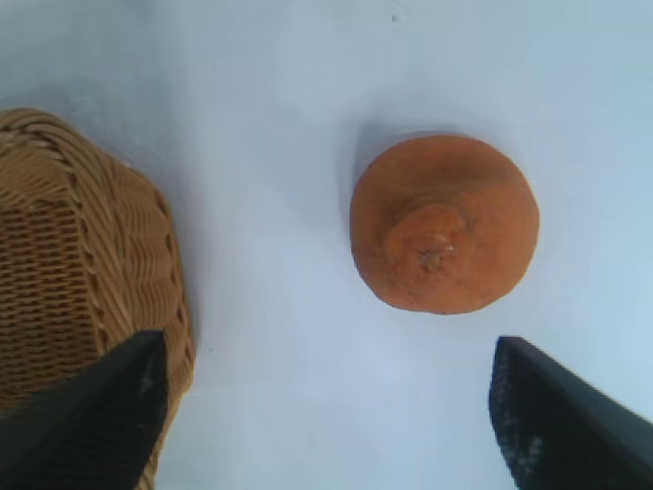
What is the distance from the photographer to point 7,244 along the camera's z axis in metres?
0.321

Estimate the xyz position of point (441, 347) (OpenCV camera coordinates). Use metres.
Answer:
(0.057, 0.058, 0.267)

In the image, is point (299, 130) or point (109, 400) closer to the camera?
point (109, 400)

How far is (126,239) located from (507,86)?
185mm

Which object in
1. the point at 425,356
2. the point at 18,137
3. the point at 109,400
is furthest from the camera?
the point at 425,356

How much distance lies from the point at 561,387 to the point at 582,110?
183 millimetres

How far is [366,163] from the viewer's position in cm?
26.7

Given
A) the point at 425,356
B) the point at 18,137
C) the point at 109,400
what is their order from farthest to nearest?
1. the point at 425,356
2. the point at 18,137
3. the point at 109,400

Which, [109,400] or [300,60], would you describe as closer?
[109,400]

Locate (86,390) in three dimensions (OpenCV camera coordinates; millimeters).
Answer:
(-41, 27, 89)

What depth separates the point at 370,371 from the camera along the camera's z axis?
0.278m

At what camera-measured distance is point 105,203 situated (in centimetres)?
20.9

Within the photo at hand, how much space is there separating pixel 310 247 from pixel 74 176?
119 millimetres

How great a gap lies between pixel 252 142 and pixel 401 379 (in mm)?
148

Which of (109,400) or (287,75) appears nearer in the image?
(109,400)

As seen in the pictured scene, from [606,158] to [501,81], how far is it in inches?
2.33

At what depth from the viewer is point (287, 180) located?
0.279 metres

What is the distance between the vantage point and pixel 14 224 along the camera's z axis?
1.039 feet

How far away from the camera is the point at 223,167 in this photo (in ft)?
0.942

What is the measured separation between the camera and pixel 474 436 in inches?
10.54

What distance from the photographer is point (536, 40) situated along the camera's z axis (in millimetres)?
242

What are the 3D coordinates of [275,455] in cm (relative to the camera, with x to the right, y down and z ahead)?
(-3.0, 12.5, 29.6)

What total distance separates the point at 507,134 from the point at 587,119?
1.35 inches
